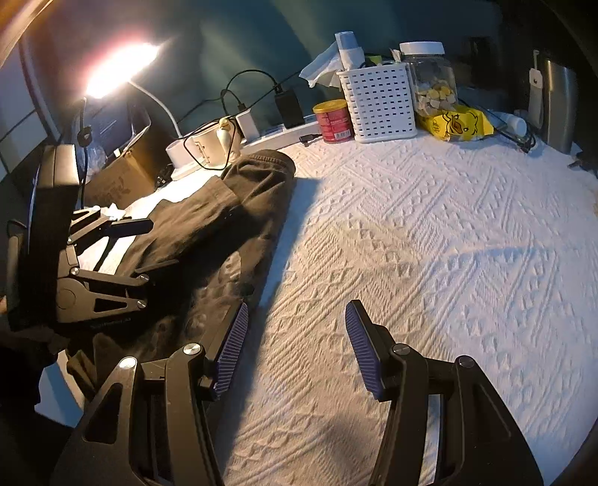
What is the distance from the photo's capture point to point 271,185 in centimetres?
25.1

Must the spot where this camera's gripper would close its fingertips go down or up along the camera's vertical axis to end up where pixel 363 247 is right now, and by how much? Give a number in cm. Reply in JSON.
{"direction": "up", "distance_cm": 3.4}

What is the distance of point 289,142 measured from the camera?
39.0 centimetres

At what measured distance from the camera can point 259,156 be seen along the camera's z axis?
10.64 inches

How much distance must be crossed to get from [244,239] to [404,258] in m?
0.141

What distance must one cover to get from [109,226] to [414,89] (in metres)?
0.404

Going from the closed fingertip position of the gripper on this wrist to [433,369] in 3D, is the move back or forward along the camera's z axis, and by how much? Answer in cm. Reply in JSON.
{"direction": "back", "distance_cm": 6.4}

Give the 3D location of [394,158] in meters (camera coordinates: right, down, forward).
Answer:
(0.125, -0.110, 0.263)

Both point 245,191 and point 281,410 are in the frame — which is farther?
point 245,191

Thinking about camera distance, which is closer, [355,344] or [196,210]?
[355,344]

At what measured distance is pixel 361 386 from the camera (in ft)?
0.375

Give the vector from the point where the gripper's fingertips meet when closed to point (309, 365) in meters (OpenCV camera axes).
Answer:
(0.007, 0.042, 0.005)

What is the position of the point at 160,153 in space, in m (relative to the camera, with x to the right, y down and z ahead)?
(-0.361, -0.240, 0.498)

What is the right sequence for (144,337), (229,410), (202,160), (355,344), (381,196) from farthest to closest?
(202,160)
(381,196)
(144,337)
(229,410)
(355,344)

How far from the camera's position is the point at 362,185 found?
243mm

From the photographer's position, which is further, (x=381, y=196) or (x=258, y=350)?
(x=381, y=196)

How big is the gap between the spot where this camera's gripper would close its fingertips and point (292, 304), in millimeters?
43

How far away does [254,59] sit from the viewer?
1.022ft

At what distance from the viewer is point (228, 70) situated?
13.29 inches

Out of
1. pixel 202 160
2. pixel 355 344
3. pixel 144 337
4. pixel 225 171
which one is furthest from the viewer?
pixel 202 160

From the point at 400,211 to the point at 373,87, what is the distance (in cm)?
18.8

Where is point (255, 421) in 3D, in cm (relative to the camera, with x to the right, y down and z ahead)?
(-2.6, 11.5, 11.5)

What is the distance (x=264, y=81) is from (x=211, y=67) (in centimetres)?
12.0

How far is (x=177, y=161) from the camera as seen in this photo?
1.594ft

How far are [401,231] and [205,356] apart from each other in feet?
0.570

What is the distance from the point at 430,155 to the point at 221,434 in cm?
35.3

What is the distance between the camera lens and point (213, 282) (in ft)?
0.633
